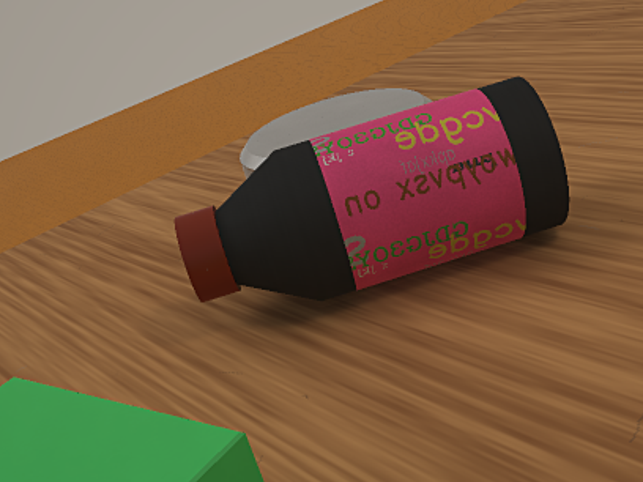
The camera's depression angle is 23 deg.
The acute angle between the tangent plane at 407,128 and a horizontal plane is 20 deg.
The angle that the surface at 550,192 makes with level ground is 80 deg.
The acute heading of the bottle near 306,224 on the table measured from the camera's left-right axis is 8 deg.
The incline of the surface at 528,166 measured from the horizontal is 76 deg.
